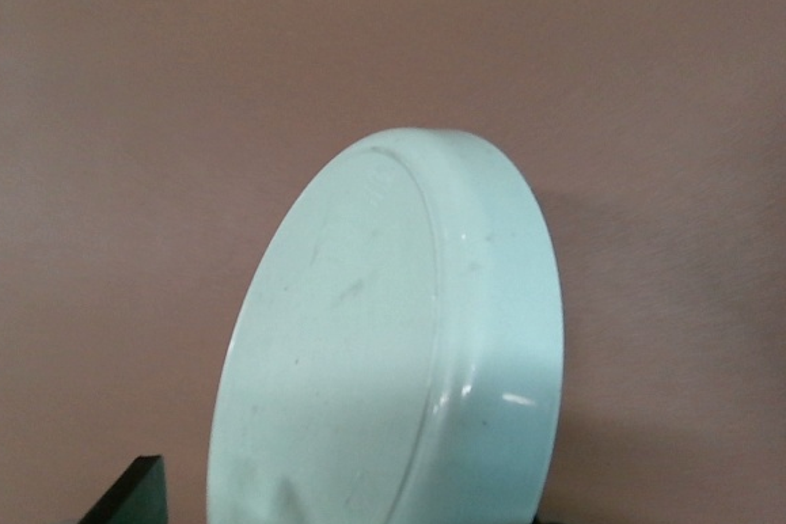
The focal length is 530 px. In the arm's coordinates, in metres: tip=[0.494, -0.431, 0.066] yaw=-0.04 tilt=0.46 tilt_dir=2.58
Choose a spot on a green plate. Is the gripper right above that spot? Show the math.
Green plate: at (365, 367)
Spot straight below the gripper: (322, 462)
Offset right in the image ≈ 0.030 m
Offset up in the image ≈ 0.031 m
Image right, in the arm's axes = (cos(yaw), sin(yaw)) = (cos(-0.04), sin(-0.04)) = (0.999, -0.040)
Image up, in the arm's axes = (-sin(yaw), cos(yaw)) = (0.040, 0.999)
Move = offset right * image right + offset up * image up = 0.030 * (0.999, -0.040) + 0.031 * (0.040, 0.999) = (0.031, 0.030) m
Goal = tip + move = (0.494, -0.431) + (0.031, 0.030) = (0.525, -0.401) m
Distance to move = sqrt(0.031^2 + 0.030^2) = 0.043 m
Lined up (within 0.02 m)? 0.043 >= 0.02, so no
